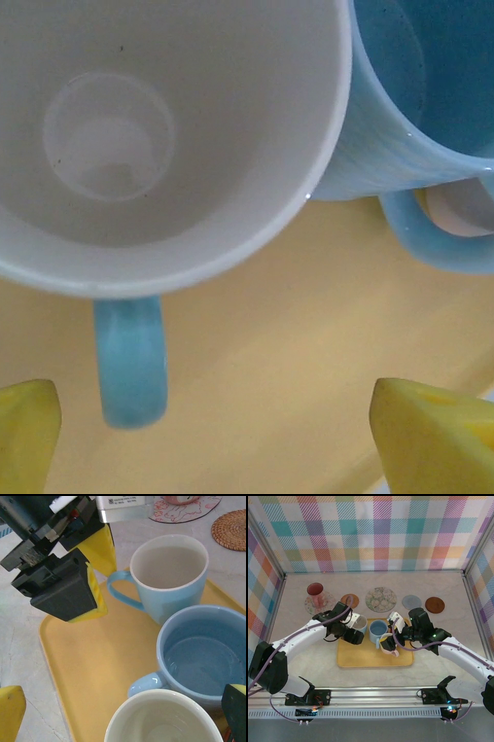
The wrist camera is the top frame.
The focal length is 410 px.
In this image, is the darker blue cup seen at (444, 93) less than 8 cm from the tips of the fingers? no
